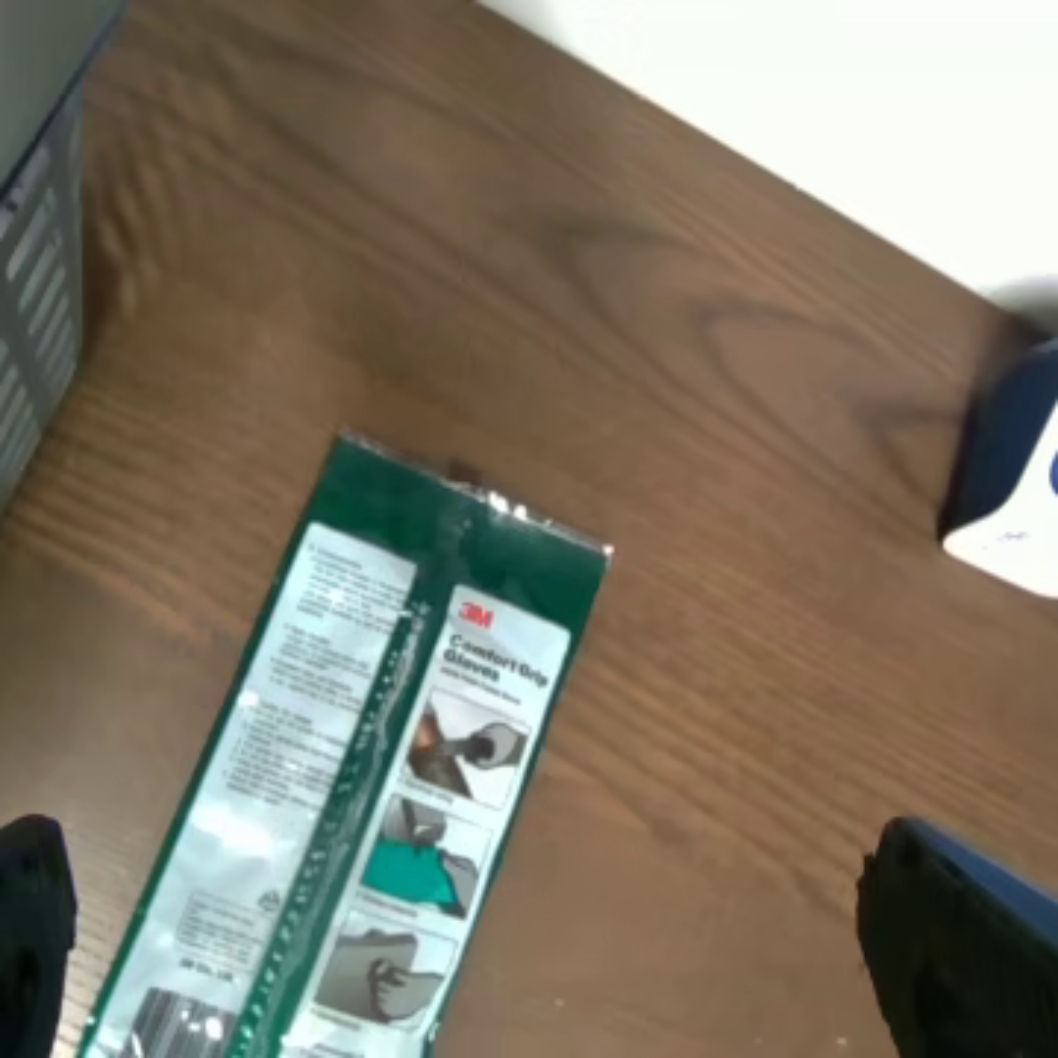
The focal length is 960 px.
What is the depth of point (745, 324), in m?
0.506
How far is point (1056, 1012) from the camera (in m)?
0.066
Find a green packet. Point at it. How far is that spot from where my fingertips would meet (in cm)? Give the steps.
Where the fingertips would meet: at (453, 867), depth: about 9.5 cm
Green packet: at (330, 856), depth: about 39.6 cm
Ahead = object depth - fingertip depth = 39.6 - 9.5 = 30.1 cm
Right of the fingertips: about -5.4 cm
Down from the fingertips: about 10.2 cm
Straight-line distance = sqrt(ahead^2 + right^2 + down^2) = sqrt(30.1^2 + (-5.4)^2 + 10.2^2) = 32.2 cm
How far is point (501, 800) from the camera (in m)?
0.422
